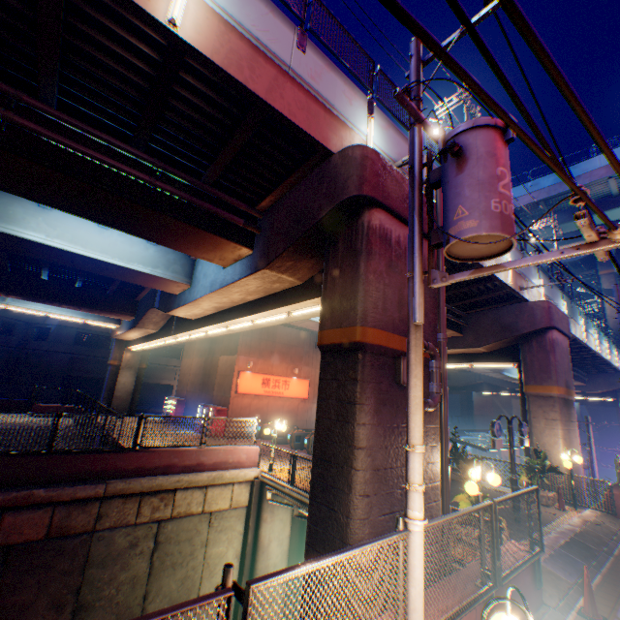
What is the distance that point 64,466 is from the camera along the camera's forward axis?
9961mm

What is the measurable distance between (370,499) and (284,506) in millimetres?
9857

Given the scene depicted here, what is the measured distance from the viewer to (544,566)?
7.47m

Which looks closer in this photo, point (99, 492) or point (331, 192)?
point (331, 192)

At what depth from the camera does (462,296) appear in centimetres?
1659

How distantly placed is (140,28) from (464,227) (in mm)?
6459

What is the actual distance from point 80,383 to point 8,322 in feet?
33.6

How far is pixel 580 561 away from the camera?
26.7 feet

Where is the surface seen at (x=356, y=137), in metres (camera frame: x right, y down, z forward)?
(1.22, -4.57, 8.20)

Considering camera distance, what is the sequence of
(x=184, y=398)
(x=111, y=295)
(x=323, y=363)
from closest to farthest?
(x=323, y=363), (x=111, y=295), (x=184, y=398)

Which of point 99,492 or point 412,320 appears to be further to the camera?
point 99,492

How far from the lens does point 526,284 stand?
53.2 ft

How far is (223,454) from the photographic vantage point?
43.6 ft

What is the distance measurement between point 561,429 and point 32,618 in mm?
20664

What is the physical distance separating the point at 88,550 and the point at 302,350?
1878 cm

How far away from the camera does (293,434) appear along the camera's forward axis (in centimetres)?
2019

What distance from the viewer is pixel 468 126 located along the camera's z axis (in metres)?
3.92

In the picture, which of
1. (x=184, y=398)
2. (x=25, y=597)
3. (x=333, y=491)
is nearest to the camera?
(x=333, y=491)

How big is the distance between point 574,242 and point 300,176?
41133mm

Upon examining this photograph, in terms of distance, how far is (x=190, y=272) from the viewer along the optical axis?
13.8 metres

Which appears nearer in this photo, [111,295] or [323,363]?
[323,363]

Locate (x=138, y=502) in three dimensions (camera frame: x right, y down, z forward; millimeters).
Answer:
(-6058, 6775, 10922)

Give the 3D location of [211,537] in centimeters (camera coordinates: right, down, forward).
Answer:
(-392, 906, 1236)
